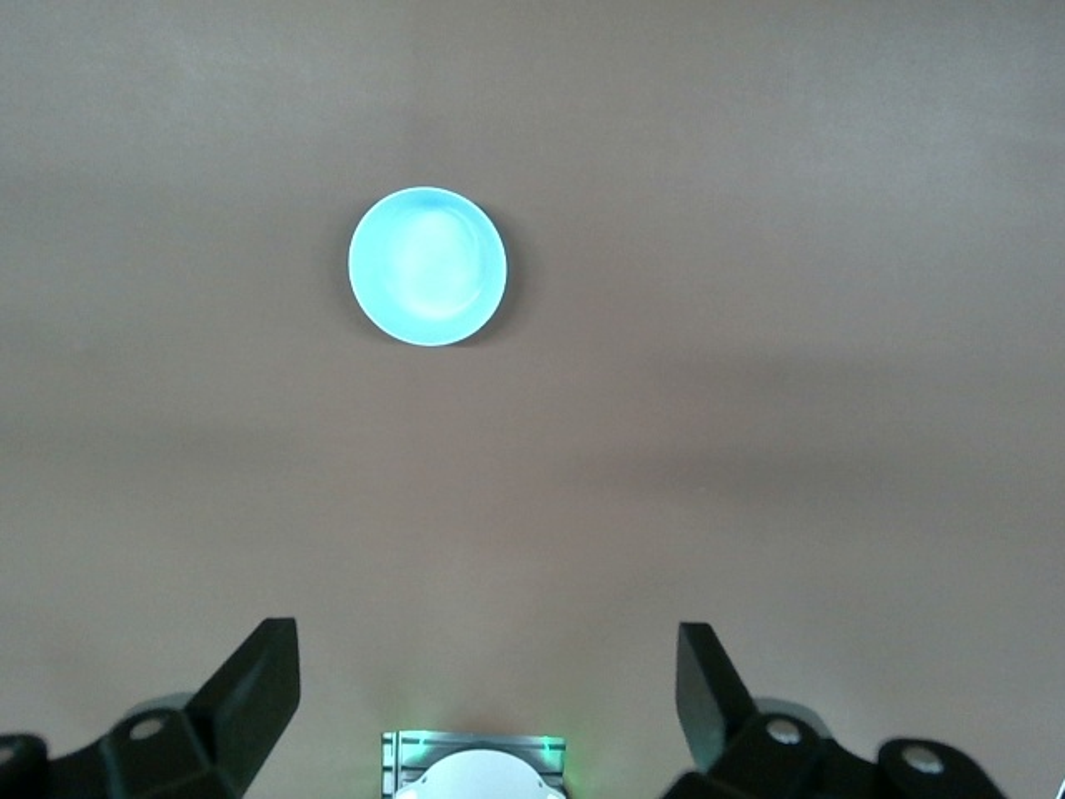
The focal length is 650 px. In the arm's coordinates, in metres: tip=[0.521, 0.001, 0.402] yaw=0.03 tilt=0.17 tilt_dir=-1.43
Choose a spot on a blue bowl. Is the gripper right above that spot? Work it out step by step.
Blue bowl: at (426, 258)
Spot straight below the gripper: (509, 338)
Gap right in the picture ~ -0.066 m
Gap up in the picture ~ 0.068 m
Picture right, in the arm's axes = (cos(yaw), sin(yaw)) = (cos(0.03), sin(0.03)) = (1.000, 0.030)
Picture up, in the arm's axes = (-sin(yaw), cos(yaw)) = (-0.030, 1.000)
Move = gap right * picture right + gap up * picture up = -0.066 * (1.000, 0.030) + 0.068 * (-0.030, 1.000) = (-0.068, 0.066) m
New position = tip + move = (0.521, 0.001) + (-0.068, 0.066) = (0.453, 0.067) m
Distance to move = sqrt((-0.068)**2 + 0.066**2) = 0.095 m
Lined up (within 0.02 m)? 0.095 >= 0.02, so no
